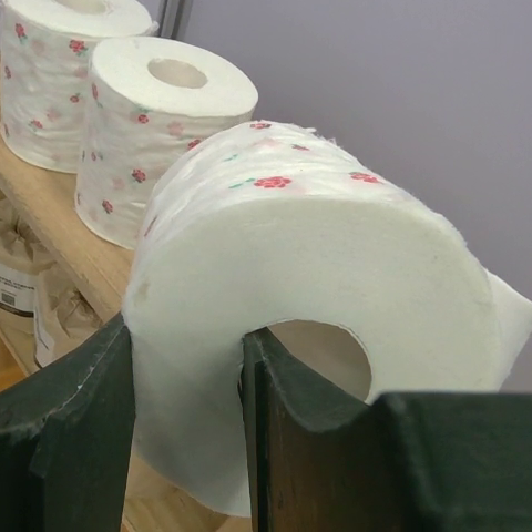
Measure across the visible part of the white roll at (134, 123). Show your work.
Actual size ≈ 13.3 cm
Edge pixels: (76, 189), (202, 49)
Size in the image = √((202 − 76)² + (189 − 49)²) = 188 px
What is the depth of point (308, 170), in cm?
11.9
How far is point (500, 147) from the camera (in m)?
0.387
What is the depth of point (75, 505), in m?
0.080
